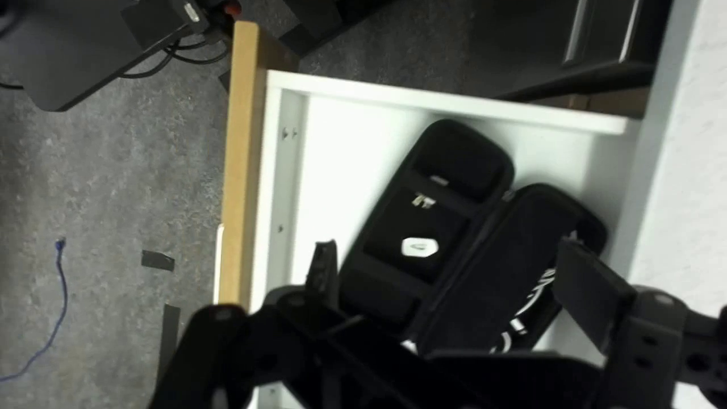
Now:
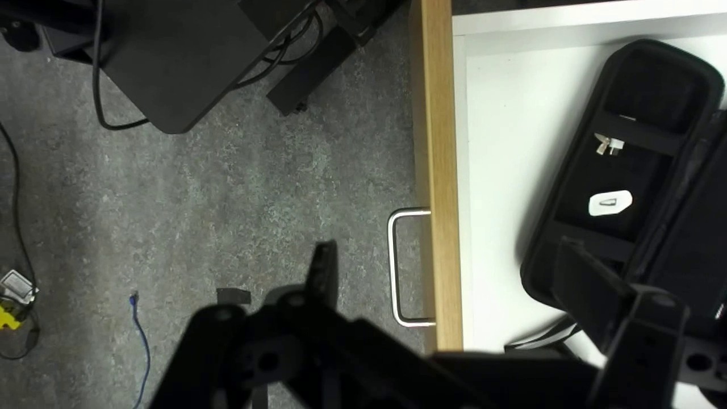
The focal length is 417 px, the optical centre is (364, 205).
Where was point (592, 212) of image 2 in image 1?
[403, 252]
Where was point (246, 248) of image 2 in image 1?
[177, 217]
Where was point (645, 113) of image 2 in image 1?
[453, 178]
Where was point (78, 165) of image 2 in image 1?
[27, 103]
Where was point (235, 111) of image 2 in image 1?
[190, 84]
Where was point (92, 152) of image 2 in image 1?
hidden
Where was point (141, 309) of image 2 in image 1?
[66, 256]
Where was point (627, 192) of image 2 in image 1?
[434, 241]
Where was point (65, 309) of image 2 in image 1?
out of view
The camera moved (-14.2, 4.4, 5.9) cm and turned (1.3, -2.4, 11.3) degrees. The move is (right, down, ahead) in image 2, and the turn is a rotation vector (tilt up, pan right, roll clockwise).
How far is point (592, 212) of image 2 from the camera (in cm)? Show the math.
Same point in image 1: (403, 252)
Lens distortion: small
Without the rotation = (403, 252) rotated by (-1.3, 2.4, -11.3) degrees = (430, 251)
Shift in x = 430 - 592 = -162 px
Pixels from centre = 430 - 364 = 66 px
Depth = (focal length · move right - pixels from centre · move ahead) / shift = (417 · (-14.2) - 66 · 5.9) / (-162) = (-5921.4 - 389.4) / (-162) = -6310.8 / (-162) = 39.0 cm
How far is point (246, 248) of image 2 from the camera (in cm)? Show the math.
Same point in image 1: (177, 217)
Lens distortion: small
Without the rotation = (177, 217) rotated by (-1.3, 2.4, -11.3) degrees = (204, 260)
Shift in x = 204 - 246 = -42 px
Pixels from centre = 204 - 364 = -160 px
Depth = (focal length · move right - pixels from centre · move ahead) / shift = (417 · (-14.2) - (-160) · 5.9) / (-42) = (-5921.4 - (-944)) / (-42) = -4977.4 / (-42) = 118.5 cm
